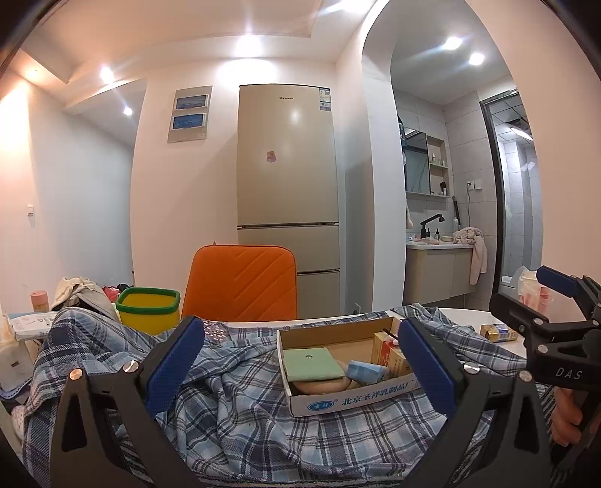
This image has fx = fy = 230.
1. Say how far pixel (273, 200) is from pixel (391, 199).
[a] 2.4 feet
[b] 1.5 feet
[a] 2.4 feet
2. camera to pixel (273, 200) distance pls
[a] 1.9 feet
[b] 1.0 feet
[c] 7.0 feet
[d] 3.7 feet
[d] 3.7 feet
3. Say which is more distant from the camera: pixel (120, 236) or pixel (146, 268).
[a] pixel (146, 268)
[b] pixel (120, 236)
[b] pixel (120, 236)
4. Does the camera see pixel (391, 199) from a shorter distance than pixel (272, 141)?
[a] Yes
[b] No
[b] No
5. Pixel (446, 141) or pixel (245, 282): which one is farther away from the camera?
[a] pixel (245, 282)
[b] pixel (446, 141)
[b] pixel (446, 141)
